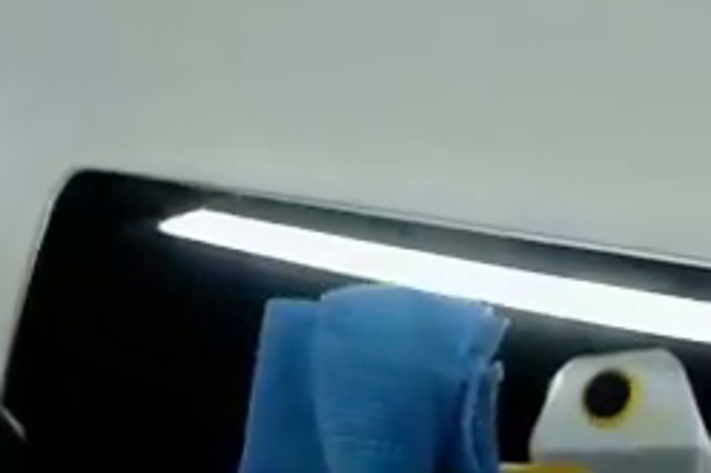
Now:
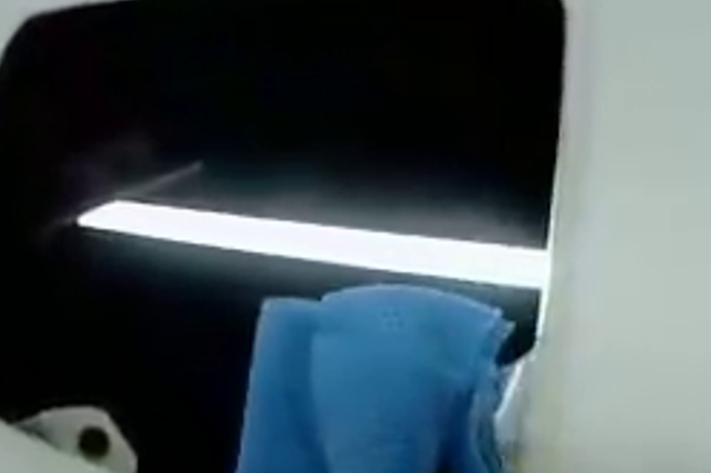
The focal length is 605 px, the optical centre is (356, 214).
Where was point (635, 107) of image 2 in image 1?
out of view
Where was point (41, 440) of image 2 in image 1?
out of view
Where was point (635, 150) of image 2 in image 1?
out of view
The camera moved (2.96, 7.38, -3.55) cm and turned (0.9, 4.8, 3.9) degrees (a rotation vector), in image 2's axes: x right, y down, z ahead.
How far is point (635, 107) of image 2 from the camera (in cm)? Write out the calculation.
Same point in image 1: out of view, so can't triangulate
Estimated depth ≈ 13.9 cm
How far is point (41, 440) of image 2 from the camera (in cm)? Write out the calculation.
Same point in image 1: out of view, so can't triangulate
Estimated depth ≈ 16.7 cm
